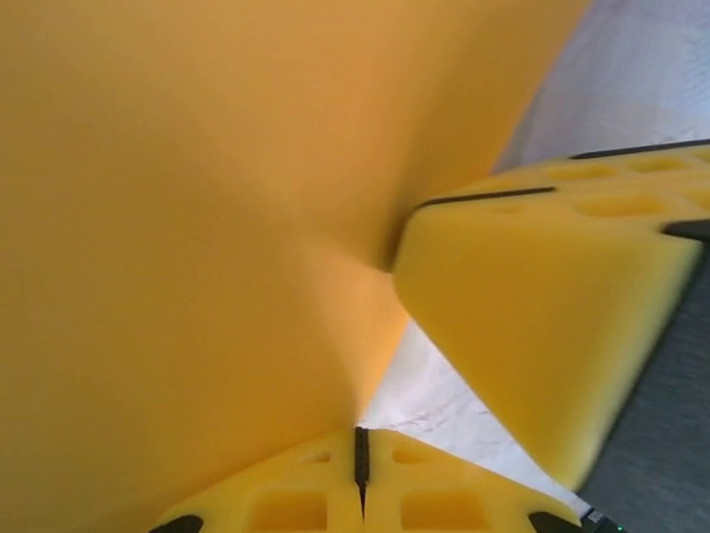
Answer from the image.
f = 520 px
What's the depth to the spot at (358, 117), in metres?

around 0.068 m

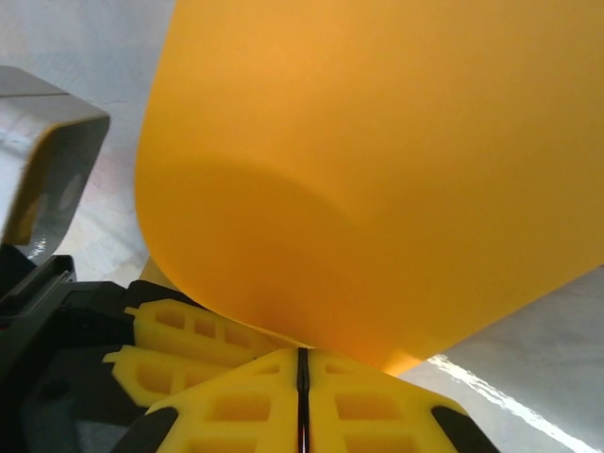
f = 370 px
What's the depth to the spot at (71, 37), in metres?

around 0.135 m

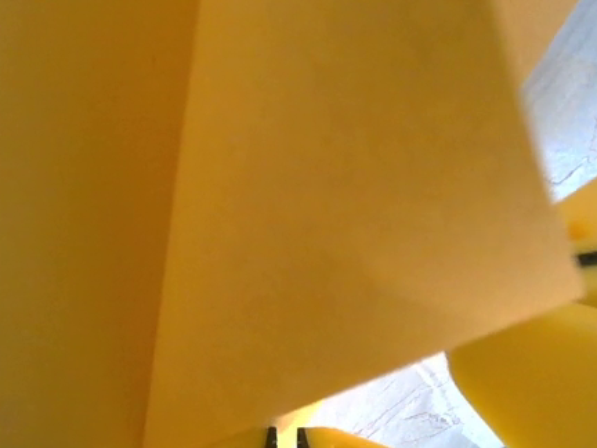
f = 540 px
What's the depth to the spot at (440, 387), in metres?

around 0.162 m

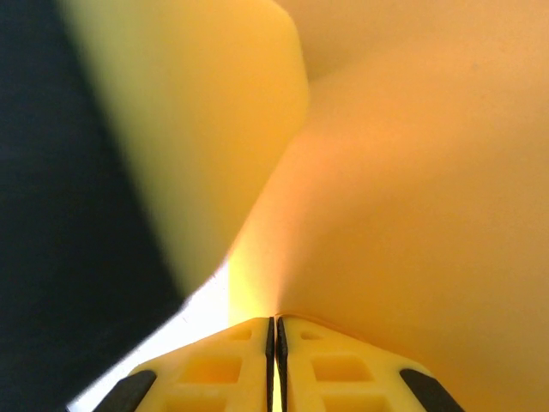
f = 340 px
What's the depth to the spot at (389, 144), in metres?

around 0.064 m

